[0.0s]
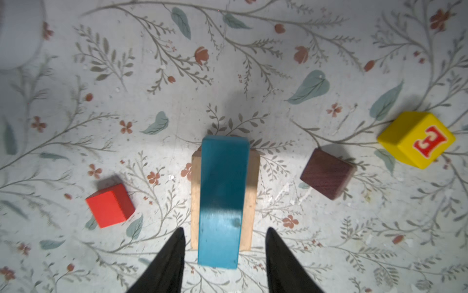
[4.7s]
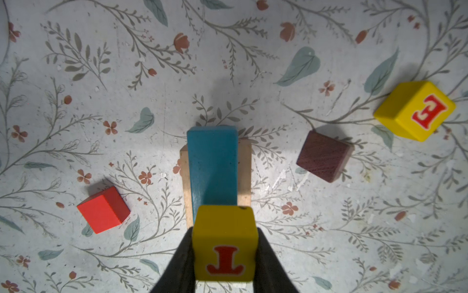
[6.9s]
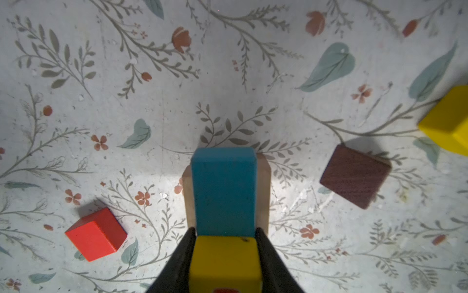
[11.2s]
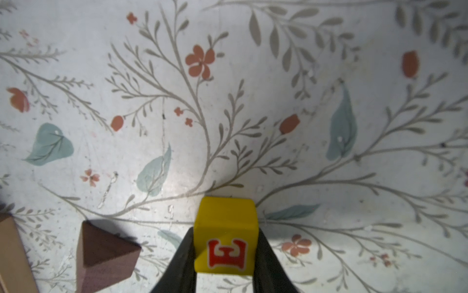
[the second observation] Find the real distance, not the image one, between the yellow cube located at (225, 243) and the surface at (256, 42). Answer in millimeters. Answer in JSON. {"value_mm": 123}
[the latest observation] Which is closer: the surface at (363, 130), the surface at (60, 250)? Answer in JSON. {"value": "surface at (363, 130)"}
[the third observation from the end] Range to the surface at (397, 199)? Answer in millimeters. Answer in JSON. {"value_mm": 148}
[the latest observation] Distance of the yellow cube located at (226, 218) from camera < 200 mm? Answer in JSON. {"value": true}
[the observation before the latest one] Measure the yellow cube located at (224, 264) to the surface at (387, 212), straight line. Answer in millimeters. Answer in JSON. {"value_mm": 137}
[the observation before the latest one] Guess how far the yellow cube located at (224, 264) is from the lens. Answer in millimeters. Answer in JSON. {"value_mm": 69}
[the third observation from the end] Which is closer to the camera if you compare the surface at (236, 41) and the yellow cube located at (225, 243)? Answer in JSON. {"value": "yellow cube located at (225, 243)"}
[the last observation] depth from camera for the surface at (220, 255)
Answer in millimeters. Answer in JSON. {"value_mm": 78}
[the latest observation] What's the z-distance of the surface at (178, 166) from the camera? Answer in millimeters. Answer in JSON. {"value_mm": 88}
